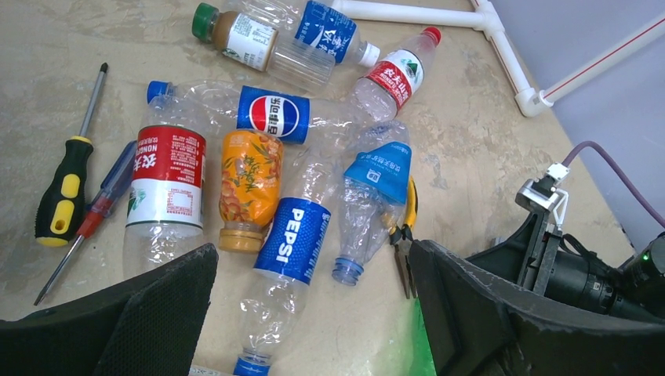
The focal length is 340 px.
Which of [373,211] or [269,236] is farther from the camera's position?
[373,211]

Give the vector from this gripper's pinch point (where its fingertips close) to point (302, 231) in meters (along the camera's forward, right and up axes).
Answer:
(0.178, -0.026, -0.016)

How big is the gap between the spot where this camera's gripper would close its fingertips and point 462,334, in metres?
0.07

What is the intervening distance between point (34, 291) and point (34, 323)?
0.977ft

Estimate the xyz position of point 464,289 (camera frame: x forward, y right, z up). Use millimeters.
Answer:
(94, 36, -28)

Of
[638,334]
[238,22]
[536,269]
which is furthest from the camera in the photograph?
[238,22]

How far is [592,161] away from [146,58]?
31.11 inches

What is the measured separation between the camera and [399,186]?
0.40 metres

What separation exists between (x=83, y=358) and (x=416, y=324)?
38.7 cm

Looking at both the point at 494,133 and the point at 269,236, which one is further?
the point at 494,133

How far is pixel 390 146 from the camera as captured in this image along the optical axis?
39.9cm

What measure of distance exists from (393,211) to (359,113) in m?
0.13

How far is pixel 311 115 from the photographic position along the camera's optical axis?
1.252 ft

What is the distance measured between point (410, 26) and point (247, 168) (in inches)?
16.73

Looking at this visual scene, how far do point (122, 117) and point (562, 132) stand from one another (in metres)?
0.72

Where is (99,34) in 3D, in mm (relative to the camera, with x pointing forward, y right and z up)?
(374, -265, 174)

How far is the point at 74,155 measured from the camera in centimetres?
30.9

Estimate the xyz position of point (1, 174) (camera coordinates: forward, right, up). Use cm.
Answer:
(29.9, -29.9, 1.3)

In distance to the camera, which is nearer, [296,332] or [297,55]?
[296,332]

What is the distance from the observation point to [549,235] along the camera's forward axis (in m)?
0.34

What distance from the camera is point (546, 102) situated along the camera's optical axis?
0.57 m

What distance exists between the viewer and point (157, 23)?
404 mm

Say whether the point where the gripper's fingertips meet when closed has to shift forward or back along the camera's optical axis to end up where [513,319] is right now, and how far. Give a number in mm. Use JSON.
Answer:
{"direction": "back", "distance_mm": 78}

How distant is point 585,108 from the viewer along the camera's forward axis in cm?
66.2

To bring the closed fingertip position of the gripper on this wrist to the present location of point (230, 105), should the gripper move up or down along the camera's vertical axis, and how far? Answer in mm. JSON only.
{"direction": "up", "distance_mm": 117}

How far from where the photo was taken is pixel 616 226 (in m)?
0.61

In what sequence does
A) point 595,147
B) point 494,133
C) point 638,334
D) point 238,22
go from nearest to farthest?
1. point 638,334
2. point 238,22
3. point 494,133
4. point 595,147
